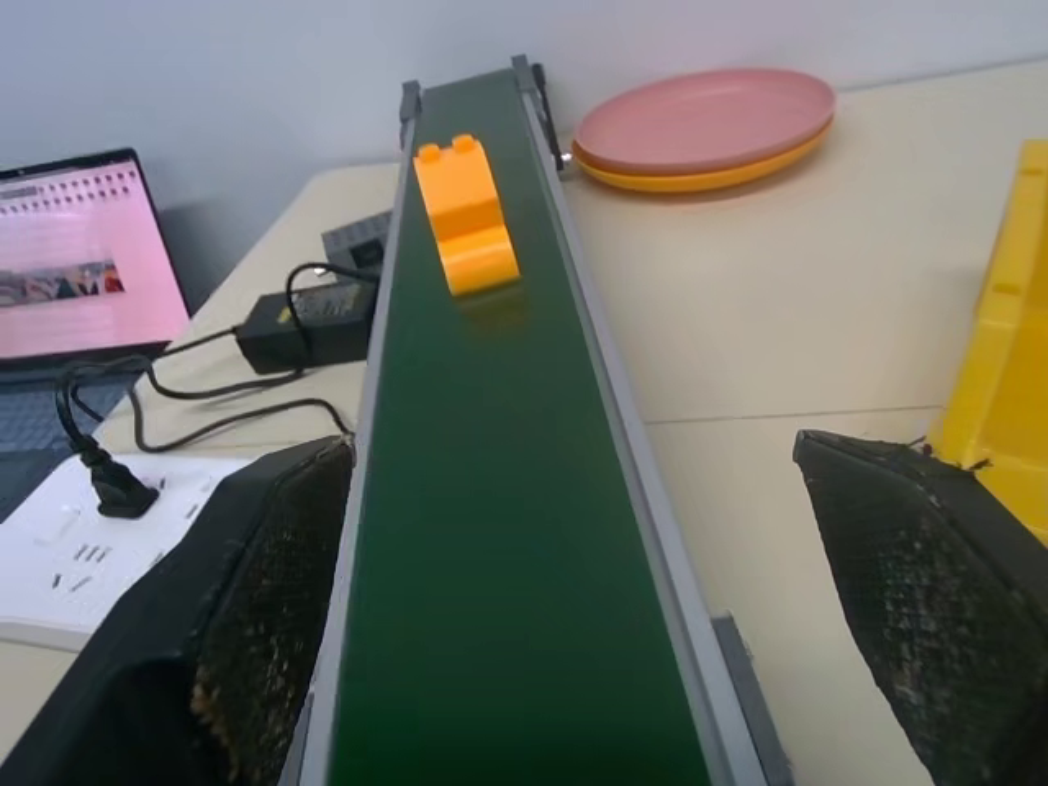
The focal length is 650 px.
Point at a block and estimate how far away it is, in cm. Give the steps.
Position in the image: (467, 212)
Edge pixels: (445, 146), (486, 289)
Span in pixels = √((486 - 445)² + (289 - 146)²) = 149 px
Actual span ≈ 6.9 cm
Depth = focal length · actual span / span in pixels = 650 · 6.9 / 149 = 30.1 cm
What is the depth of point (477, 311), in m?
0.294
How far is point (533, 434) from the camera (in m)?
0.221
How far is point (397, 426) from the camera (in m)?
0.240
